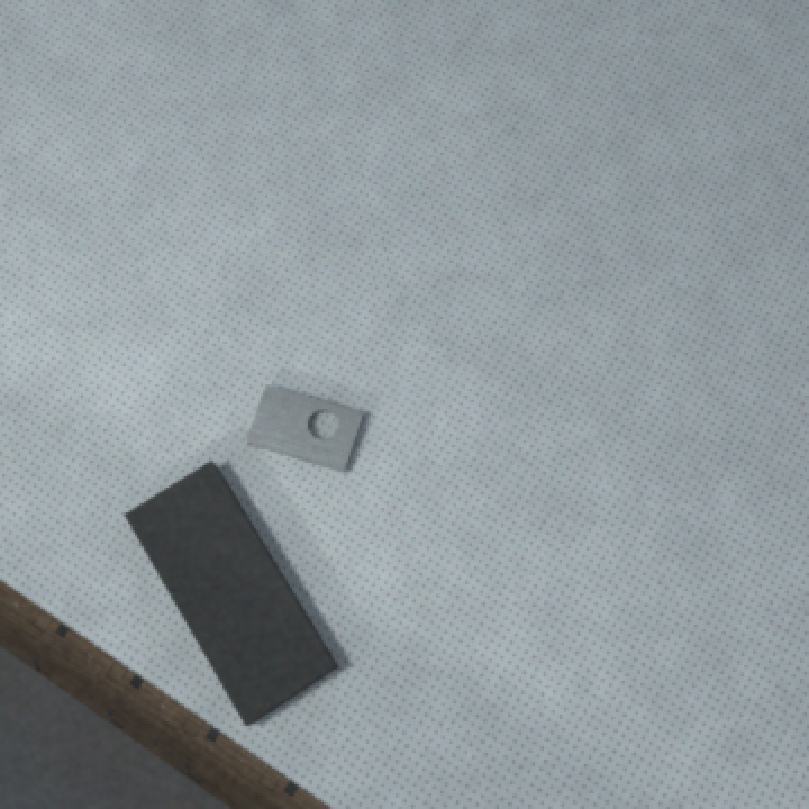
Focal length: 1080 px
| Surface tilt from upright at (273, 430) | 90 deg |
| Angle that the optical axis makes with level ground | 75 deg |
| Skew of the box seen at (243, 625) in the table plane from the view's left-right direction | 58 deg |
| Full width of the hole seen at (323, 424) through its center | 3.2 cm |
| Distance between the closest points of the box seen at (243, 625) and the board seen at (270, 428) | 3.8 cm |
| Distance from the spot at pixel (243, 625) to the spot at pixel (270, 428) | 20.2 cm |
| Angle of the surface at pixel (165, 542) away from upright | 90 deg |
